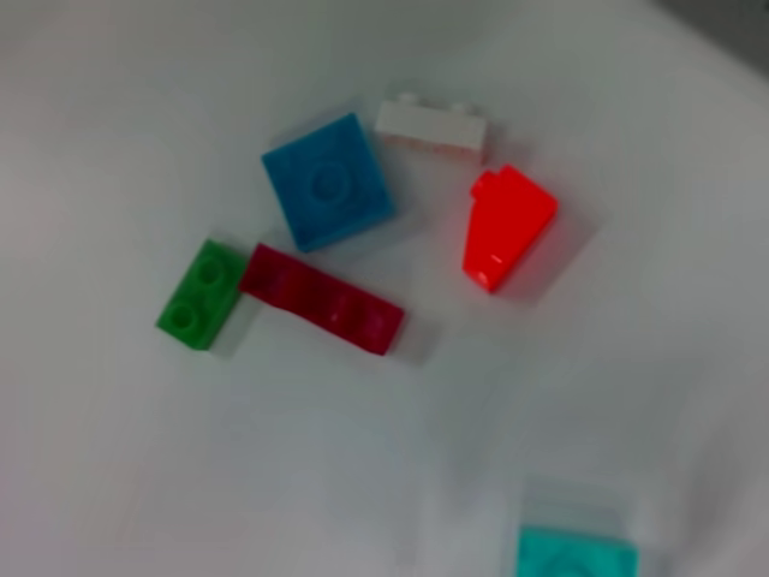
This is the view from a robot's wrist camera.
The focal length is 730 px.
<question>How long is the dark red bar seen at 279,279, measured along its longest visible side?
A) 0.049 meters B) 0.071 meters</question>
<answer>A</answer>
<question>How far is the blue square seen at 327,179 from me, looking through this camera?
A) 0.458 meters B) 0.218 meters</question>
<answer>B</answer>
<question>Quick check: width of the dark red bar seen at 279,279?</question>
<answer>0.015 meters</answer>
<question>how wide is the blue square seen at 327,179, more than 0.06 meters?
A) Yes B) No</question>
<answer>B</answer>
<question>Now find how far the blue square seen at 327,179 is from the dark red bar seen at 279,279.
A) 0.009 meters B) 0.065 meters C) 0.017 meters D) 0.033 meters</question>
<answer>D</answer>
